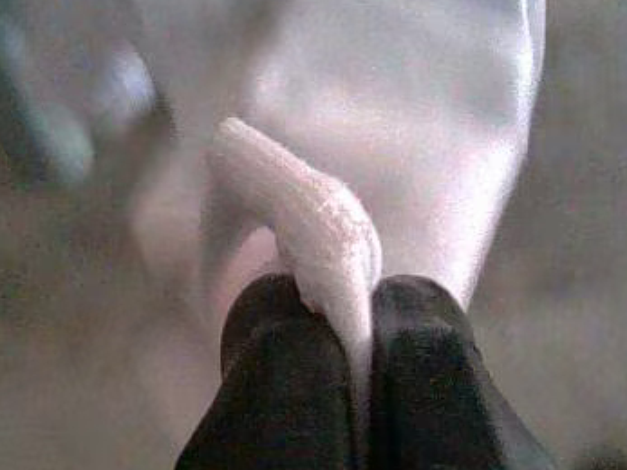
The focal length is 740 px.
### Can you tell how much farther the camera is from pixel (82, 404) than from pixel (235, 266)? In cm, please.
Looks like 52.8 centimetres.

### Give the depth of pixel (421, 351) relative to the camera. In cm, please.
About 7.1 centimetres from the camera.

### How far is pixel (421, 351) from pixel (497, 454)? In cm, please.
Looks like 1.3 centimetres.

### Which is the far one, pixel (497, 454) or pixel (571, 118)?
Pixel (571, 118).

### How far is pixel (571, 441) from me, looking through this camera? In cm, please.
The depth is 64.9 centimetres.

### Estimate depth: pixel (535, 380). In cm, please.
It's 65.8 centimetres away.

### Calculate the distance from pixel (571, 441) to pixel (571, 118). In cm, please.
That's roughly 30.1 centimetres.

